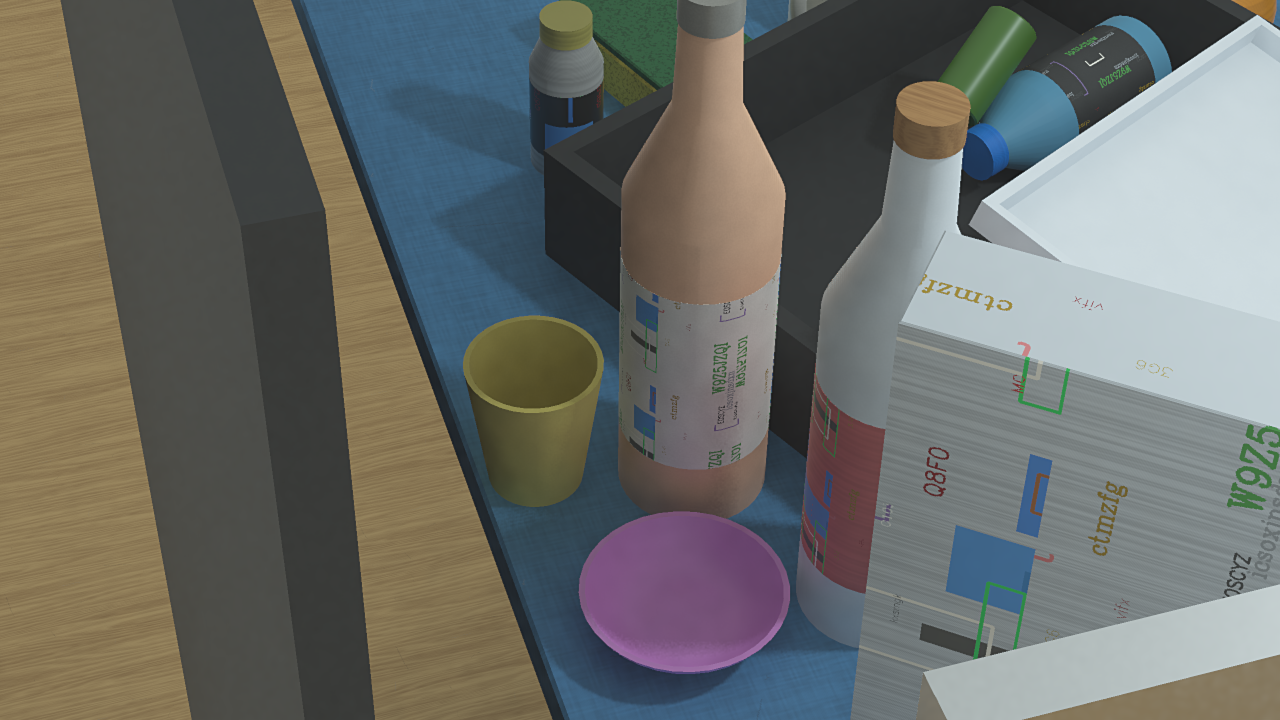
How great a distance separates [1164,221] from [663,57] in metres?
0.372

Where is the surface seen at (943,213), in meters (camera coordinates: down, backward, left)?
(-0.061, -1.004, -0.126)

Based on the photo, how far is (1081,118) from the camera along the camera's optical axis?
54.74 inches

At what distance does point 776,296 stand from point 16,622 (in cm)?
139.9

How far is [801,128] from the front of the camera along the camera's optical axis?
4.753ft

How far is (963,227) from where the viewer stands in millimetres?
1385

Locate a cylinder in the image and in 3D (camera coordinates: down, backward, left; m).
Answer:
[989, 58], at (-0.172, -1.377, -0.199)

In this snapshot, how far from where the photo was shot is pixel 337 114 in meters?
1.479

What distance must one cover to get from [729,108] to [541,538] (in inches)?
10.30

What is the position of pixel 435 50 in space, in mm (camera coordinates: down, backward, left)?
(-193, -1505, 127)

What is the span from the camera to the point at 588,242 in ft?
4.344

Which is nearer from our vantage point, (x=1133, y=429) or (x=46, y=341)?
(x=1133, y=429)

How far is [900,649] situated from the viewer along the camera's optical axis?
0.981 meters

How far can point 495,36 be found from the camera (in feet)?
4.975

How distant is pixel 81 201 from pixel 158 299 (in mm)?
1815

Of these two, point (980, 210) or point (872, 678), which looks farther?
point (980, 210)

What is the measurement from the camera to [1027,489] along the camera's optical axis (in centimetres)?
89.4

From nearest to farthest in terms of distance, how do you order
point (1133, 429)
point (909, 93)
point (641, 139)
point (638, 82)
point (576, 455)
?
point (1133, 429) < point (909, 93) < point (576, 455) < point (641, 139) < point (638, 82)
